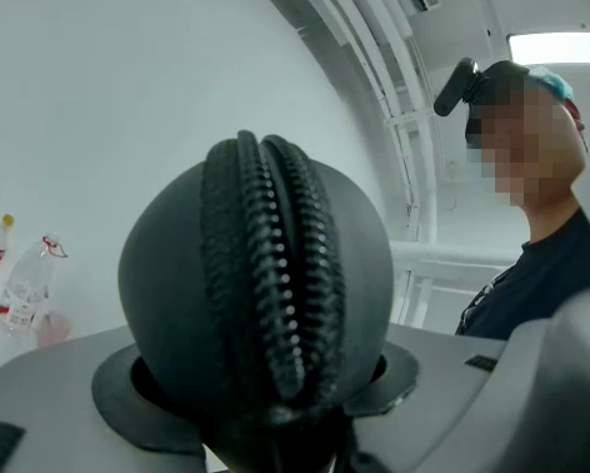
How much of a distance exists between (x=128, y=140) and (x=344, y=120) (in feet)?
4.64

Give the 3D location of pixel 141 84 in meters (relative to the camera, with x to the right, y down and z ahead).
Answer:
(-0.451, -0.465, 0.349)

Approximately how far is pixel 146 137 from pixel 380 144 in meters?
2.21

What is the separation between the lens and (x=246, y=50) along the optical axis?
62.0 centimetres

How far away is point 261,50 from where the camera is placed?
26.87 inches

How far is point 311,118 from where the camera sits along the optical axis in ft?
3.25

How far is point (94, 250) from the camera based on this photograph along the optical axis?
12.90 inches

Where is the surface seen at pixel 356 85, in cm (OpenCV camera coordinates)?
(65.8, -143.1, 150.6)

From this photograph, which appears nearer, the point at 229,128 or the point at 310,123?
the point at 229,128

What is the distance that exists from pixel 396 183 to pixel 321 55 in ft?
5.98

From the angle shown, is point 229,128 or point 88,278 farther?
point 229,128

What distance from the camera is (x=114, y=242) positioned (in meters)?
0.37

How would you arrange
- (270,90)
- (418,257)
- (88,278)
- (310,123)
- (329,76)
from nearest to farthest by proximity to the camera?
(88,278), (270,90), (310,123), (329,76), (418,257)

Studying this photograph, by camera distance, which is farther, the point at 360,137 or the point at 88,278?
the point at 360,137

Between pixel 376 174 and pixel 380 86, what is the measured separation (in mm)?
863

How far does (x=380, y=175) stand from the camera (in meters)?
1.95

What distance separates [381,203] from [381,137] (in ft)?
2.57

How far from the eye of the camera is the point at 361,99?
5.181ft

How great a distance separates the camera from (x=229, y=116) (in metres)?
0.60

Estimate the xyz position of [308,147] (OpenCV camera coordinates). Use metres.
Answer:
(0.083, -0.485, 0.970)

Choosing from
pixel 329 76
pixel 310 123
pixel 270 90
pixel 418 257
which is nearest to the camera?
pixel 270 90

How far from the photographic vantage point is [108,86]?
27.6cm

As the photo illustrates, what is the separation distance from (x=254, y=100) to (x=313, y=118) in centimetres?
44.2
